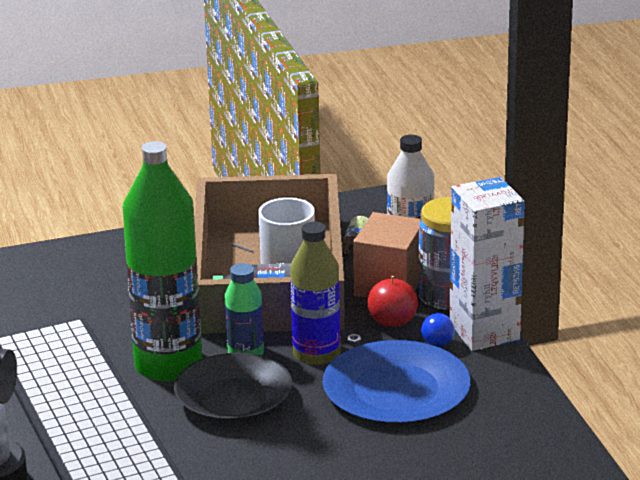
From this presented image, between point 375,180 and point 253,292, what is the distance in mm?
2276

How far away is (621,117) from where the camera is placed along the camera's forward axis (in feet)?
16.73

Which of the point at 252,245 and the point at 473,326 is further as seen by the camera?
the point at 252,245

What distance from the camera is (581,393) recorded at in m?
4.02

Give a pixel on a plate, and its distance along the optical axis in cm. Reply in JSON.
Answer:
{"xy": [396, 381], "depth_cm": 255.7}

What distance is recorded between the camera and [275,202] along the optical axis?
279.6 centimetres

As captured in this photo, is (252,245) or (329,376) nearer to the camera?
(329,376)

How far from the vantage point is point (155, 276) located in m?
2.50

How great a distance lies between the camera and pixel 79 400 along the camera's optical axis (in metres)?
2.52

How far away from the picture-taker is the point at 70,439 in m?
2.44

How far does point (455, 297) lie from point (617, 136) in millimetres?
2454

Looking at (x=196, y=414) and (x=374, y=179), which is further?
(x=374, y=179)

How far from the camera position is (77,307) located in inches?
107.81

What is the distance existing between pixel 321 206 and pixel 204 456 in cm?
58.8

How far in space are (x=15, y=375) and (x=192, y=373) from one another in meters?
0.29

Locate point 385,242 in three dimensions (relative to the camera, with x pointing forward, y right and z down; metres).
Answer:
(2.702, 0.087, 0.003)

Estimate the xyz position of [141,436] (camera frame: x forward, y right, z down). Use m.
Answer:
(2.441, -0.215, 0.237)

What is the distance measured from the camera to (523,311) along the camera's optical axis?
13.554ft
